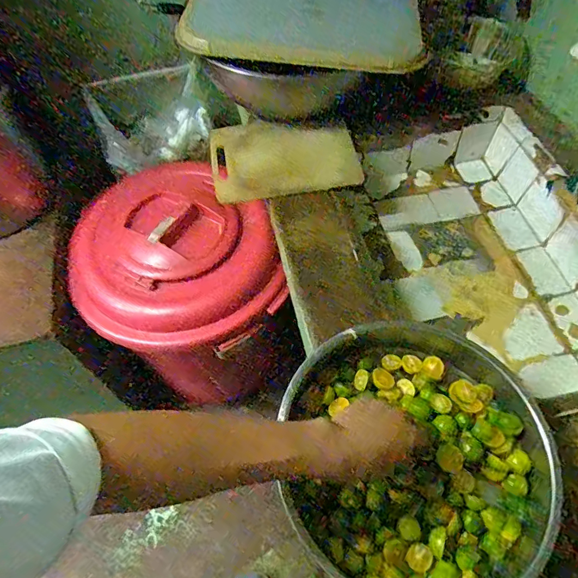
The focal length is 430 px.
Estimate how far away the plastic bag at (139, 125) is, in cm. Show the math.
Edge pixels: (98, 130), (204, 104)
True span: about 30.0 cm
Span in the image = sqrt((204 - 98)^2 + (130 - 104)^2) = 109 px
Distance = focal length * true span / span in the image = 430 * 30.0 / 109 = 118.3 cm
